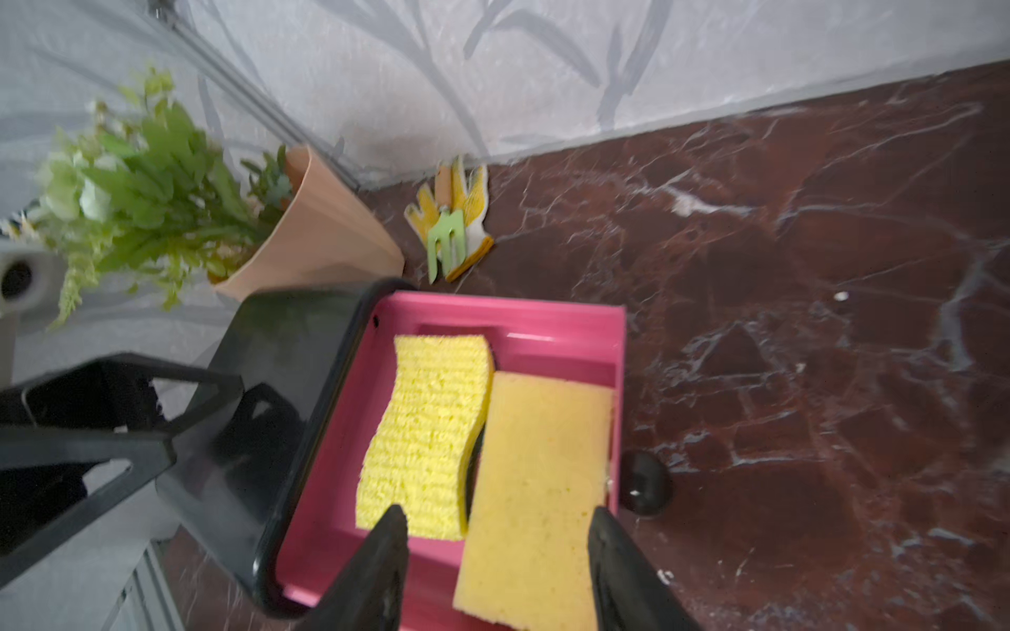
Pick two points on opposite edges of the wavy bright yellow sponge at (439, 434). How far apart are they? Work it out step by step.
Real span ≈ 6.3 cm
Edges: (378, 424), (476, 441)
Span in the image = √((476 - 378)² + (441 - 424)²) = 99 px
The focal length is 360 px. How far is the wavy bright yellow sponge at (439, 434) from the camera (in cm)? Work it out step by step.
Distance from the camera = focal length · real span / span in the image = 360 · 6.3 / 99 = 22.9 cm
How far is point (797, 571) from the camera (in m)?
0.21
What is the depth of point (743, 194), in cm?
31.5
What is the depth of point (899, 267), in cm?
23.9
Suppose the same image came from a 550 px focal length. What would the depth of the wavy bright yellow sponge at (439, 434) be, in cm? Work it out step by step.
Distance from the camera = focal length · real span / span in the image = 550 · 6.3 / 99 = 35.0 cm
